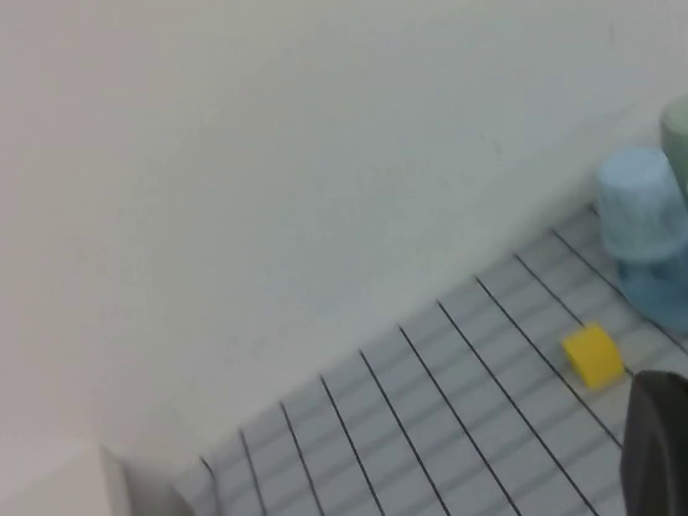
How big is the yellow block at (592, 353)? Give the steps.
Actual size ≈ 5.1 cm
Edge pixels: (579, 329), (609, 384)
Apparent size = √((609 − 579)² + (384 − 329)²) = 63 px
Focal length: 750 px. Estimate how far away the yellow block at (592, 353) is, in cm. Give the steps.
Depth = focal length × actual size / apparent size = 750 × 5.1 / 63 = 60.7 cm
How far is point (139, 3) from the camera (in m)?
0.534
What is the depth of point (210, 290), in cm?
67.8
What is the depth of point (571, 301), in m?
0.712
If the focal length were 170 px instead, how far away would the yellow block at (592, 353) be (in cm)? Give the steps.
Depth = focal length × actual size / apparent size = 170 × 5.1 / 63 = 13.8 cm
